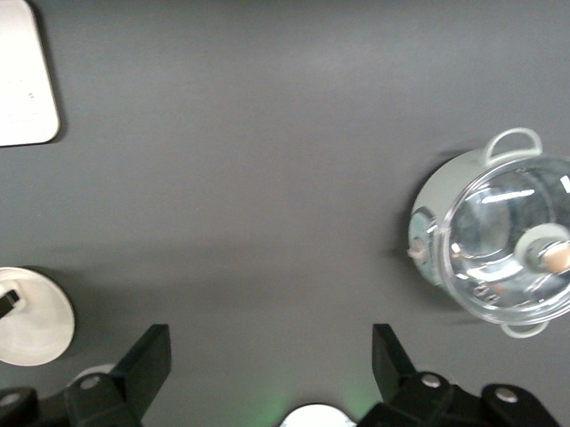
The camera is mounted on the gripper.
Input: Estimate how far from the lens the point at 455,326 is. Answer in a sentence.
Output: The camera is separated from the point at 455,326 by 645 millimetres.
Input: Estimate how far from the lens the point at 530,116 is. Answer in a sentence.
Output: The camera is separated from the point at 530,116 by 553 millimetres.
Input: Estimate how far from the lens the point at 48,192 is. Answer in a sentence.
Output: The camera is separated from the point at 48,192 by 593 millimetres.
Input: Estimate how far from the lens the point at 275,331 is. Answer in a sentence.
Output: The camera is separated from the point at 275,331 by 651 millimetres.
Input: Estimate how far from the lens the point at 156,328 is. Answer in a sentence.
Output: The camera is separated from the point at 156,328 by 147 millimetres.
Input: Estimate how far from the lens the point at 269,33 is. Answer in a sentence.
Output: The camera is separated from the point at 269,33 by 527 millimetres.
